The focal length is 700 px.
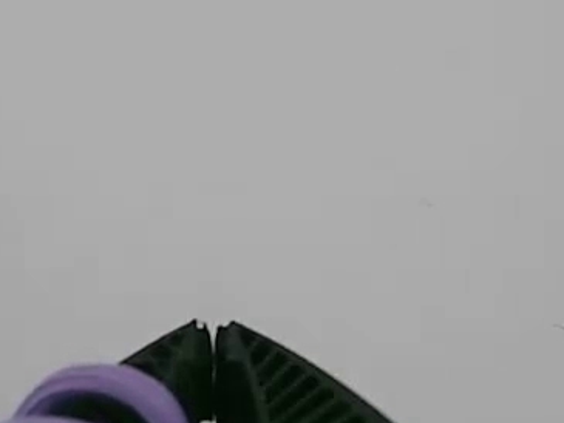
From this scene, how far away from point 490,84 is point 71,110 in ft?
0.736

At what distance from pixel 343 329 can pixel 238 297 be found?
59 millimetres

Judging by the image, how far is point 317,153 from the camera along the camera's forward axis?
1.213 feet

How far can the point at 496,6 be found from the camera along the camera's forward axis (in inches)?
14.36

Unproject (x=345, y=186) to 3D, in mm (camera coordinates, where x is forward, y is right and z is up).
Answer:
(370, 33, 13)

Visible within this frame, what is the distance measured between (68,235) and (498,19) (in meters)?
0.256

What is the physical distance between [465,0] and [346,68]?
0.070 m

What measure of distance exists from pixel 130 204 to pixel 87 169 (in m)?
0.031

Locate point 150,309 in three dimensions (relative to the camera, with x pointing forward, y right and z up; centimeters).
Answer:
(38.0, -7.2, -5.4)

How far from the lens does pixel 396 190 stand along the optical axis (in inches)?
14.52

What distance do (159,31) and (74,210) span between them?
0.356 feet

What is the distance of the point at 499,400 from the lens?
0.374 metres

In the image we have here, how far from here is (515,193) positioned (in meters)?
0.368

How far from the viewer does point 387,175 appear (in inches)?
14.51

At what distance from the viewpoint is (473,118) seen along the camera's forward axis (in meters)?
0.367

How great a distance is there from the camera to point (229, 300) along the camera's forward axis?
0.375 m

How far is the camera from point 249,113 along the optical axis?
372 millimetres

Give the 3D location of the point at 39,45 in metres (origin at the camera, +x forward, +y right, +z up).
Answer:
(0.382, -0.134, 0.091)
